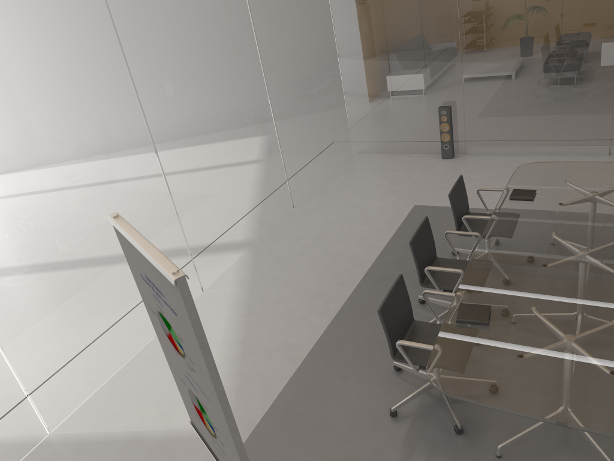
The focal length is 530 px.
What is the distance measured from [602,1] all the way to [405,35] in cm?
225

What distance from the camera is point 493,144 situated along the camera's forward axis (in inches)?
277

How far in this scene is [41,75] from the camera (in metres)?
3.74

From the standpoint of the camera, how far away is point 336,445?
3.42 meters

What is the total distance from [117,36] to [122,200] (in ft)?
4.34

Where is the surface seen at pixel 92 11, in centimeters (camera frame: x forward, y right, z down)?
(405, -163, -167)

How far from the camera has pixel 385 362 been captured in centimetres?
400

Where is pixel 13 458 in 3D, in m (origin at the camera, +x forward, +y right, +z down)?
(3.77, -2.08, 1.62)

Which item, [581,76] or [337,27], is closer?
[581,76]

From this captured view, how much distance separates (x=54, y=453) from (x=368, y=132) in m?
5.73

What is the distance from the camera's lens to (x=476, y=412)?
11.3 ft

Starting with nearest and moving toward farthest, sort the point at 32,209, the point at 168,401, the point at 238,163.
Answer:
the point at 32,209 < the point at 168,401 < the point at 238,163

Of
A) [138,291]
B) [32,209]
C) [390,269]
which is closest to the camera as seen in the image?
[32,209]

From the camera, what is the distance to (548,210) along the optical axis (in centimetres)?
409

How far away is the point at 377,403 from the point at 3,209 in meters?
2.86

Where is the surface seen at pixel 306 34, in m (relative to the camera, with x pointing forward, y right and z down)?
(6.72, -0.01, -2.48)

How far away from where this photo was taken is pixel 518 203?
14.1 ft

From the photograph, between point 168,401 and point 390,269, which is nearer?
point 168,401

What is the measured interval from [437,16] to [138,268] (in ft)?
19.4

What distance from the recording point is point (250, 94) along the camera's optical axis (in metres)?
5.83

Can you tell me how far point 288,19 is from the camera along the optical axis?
635cm

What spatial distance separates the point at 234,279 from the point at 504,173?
3.55 m

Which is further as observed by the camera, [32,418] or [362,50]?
[362,50]
